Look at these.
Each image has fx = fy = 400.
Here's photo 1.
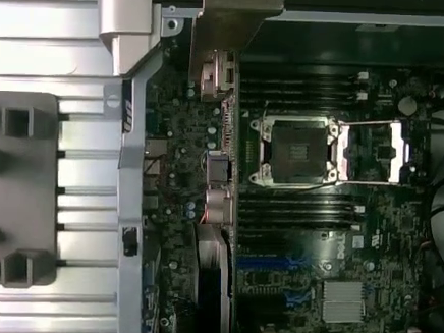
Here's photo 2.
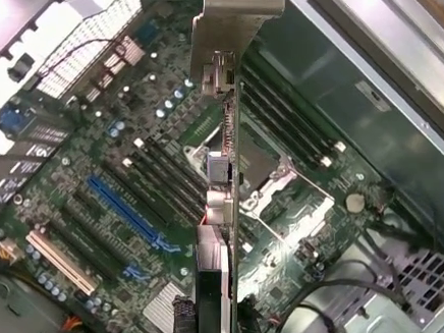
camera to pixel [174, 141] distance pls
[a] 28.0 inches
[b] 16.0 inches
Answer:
b
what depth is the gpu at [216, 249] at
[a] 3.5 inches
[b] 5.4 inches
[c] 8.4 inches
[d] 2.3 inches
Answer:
b
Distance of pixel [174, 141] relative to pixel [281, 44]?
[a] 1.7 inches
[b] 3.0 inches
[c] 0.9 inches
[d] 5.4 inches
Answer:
d
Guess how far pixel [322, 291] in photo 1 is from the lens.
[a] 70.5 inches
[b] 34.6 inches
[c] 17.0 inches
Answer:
c
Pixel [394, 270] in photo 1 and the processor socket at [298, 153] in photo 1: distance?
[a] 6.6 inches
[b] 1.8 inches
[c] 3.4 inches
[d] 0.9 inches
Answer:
a
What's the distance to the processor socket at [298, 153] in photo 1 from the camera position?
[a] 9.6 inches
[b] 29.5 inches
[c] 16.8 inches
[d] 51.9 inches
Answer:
c
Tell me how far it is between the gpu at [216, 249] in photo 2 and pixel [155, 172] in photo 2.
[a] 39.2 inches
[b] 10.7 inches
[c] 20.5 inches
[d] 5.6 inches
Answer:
b
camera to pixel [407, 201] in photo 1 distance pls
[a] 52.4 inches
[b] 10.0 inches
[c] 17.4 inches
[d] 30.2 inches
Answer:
c
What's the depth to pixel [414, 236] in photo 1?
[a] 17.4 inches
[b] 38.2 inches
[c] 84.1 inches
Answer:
a
